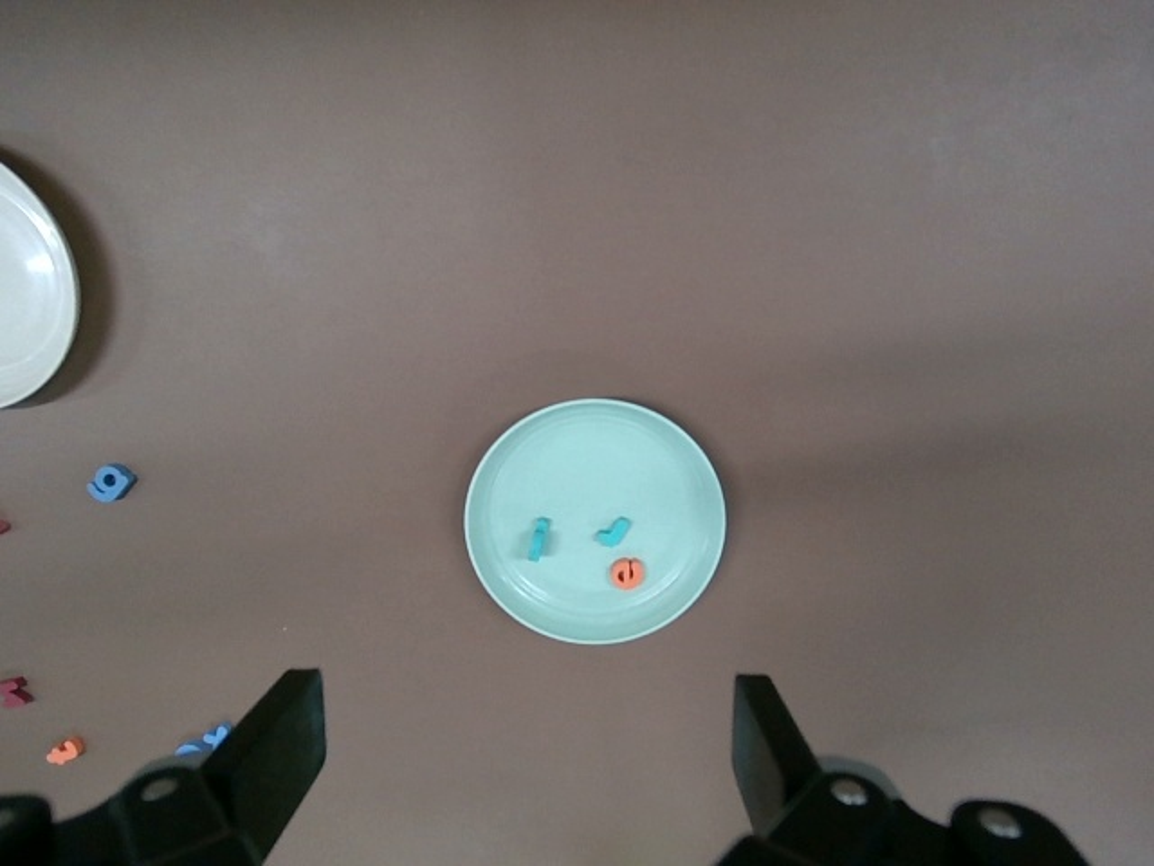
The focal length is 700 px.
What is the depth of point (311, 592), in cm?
58.1
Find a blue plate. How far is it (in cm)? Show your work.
Position in the image: (583, 464)
Edge pixels: (466, 521), (723, 521)
Apparent size = 723 - 466 = 257 px
Real size ~ 19.7 cm
Distance from the camera = focal length * real size / apparent size = 700 * 19.7 / 257 = 53.7 cm
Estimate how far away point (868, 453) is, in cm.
53.7
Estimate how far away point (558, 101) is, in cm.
48.5
